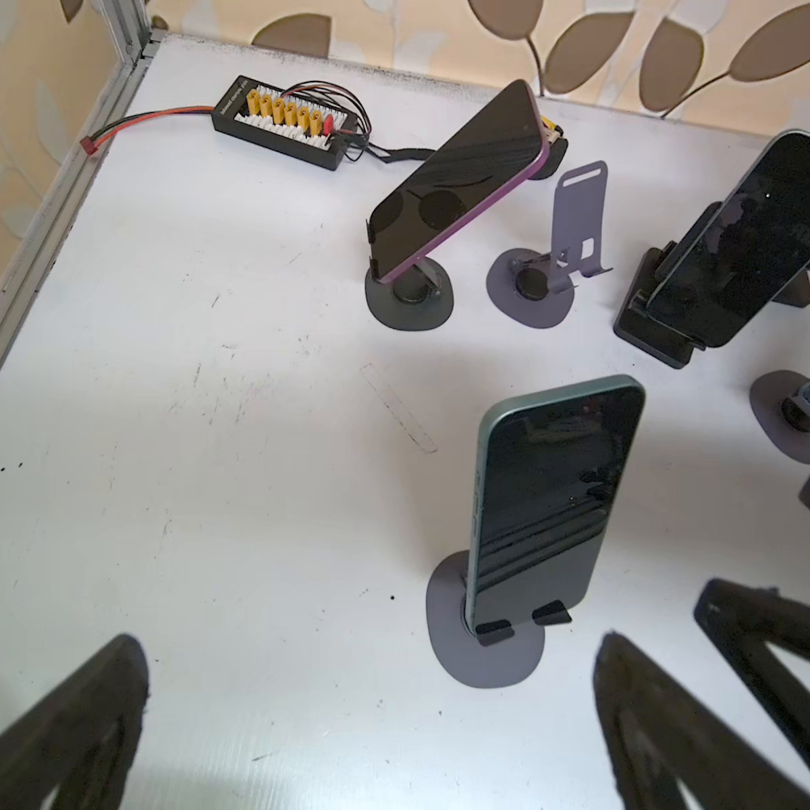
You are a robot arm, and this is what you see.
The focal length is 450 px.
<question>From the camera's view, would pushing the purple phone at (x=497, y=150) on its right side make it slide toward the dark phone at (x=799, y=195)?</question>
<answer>no</answer>
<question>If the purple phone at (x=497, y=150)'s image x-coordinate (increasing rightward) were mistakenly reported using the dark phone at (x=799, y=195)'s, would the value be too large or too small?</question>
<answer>too large</answer>
